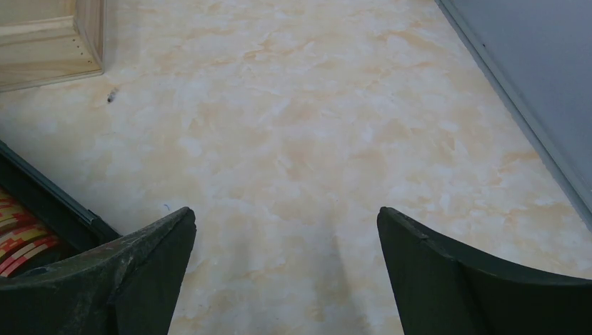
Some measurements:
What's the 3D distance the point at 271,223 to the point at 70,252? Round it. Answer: 12 centimetres
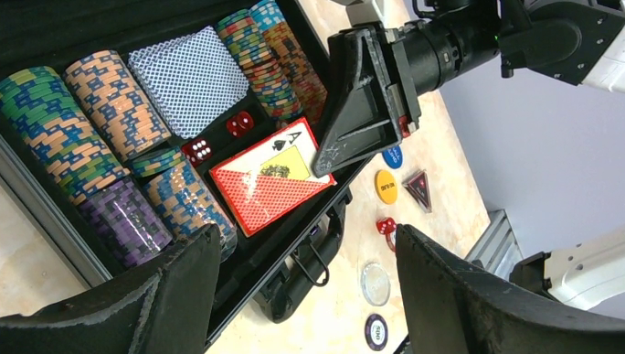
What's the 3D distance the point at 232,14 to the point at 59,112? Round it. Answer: 19 centimetres
